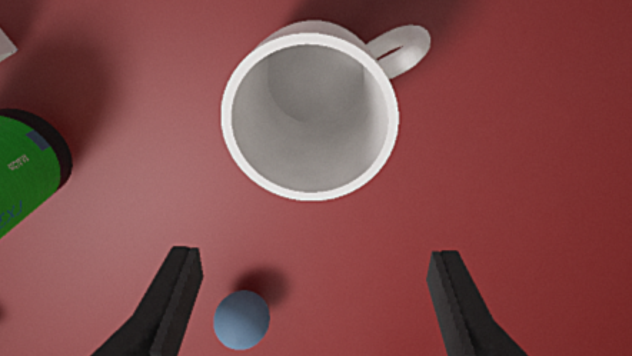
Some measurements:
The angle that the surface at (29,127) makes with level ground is 90°.
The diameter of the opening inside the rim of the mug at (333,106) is 3in.
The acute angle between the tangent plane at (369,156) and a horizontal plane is 88°.
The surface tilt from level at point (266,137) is 87°.
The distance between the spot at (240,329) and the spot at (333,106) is 7in.
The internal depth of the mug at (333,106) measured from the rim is 3in.
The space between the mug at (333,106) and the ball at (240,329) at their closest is 5in.
